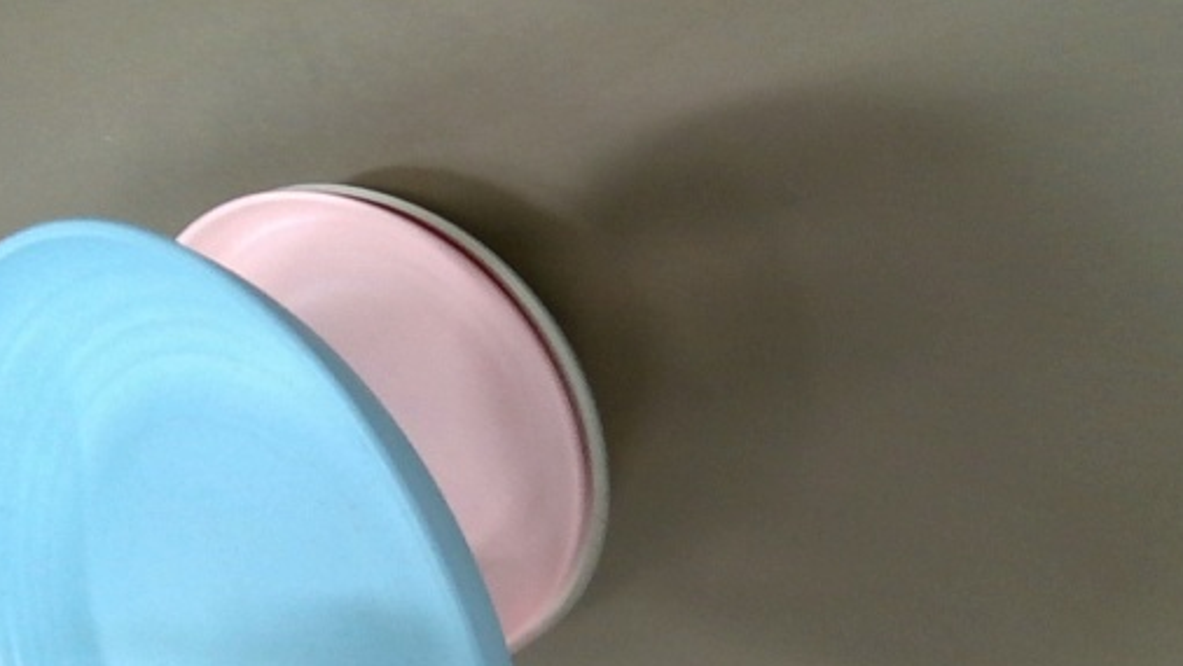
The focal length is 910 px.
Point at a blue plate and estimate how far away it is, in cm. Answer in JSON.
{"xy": [181, 611], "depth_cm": 21.4}
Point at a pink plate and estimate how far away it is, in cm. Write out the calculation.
Pixel: (450, 412)
Opposite edges: (291, 187), (595, 561)
Span in the image = √((595 − 291)² + (561 − 187)²) = 482 px
True span ≈ 16.3 cm
Depth = focal length × true span / span in the image = 910 × 16.3 / 482 = 30.8 cm
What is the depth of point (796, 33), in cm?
24.6
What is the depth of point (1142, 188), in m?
0.229
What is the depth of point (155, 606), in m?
0.218
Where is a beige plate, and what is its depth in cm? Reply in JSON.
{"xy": [583, 412], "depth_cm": 29.8}
